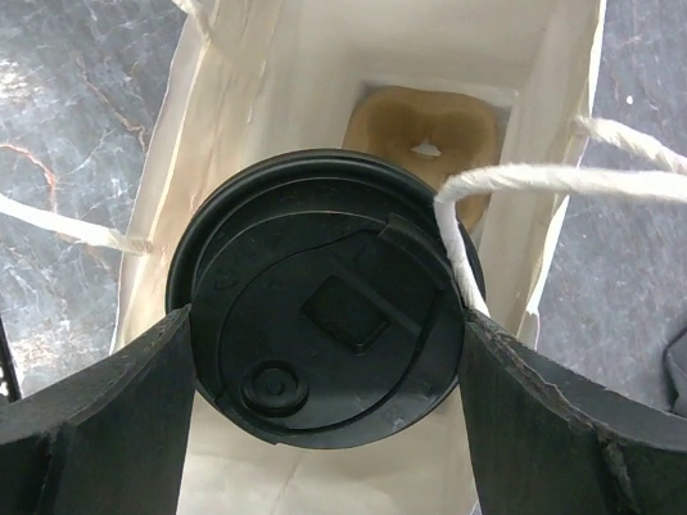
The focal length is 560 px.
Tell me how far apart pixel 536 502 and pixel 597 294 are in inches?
19.44

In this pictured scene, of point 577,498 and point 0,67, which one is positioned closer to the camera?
point 577,498

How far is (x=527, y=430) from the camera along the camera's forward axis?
9.1 centimetres

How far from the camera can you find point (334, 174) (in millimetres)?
141

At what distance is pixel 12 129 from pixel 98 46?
0.08 metres

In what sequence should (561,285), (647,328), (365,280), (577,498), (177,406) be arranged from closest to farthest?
(577,498), (177,406), (365,280), (561,285), (647,328)

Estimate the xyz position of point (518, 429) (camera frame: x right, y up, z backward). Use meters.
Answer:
(0.030, -0.030, -0.096)

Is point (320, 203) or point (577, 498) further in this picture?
point (320, 203)

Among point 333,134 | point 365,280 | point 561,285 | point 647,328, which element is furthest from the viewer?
point 647,328

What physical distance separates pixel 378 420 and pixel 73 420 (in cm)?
9.1

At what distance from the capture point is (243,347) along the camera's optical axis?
0.467 feet

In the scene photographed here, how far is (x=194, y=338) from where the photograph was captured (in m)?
0.14

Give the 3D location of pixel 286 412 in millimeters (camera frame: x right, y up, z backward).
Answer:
(-15, -42, -149)

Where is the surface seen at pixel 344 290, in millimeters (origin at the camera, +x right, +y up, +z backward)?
(0, -8, -139)

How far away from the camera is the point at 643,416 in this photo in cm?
8.0

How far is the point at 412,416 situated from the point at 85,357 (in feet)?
0.99

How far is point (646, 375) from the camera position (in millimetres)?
566

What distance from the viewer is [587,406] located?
8.3 centimetres

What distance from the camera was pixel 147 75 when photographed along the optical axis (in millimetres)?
376

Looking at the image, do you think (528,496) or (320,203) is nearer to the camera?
(528,496)

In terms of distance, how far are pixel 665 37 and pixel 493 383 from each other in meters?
0.56

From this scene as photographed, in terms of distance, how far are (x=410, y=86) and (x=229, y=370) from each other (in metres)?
0.23

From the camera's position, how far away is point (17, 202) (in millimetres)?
343
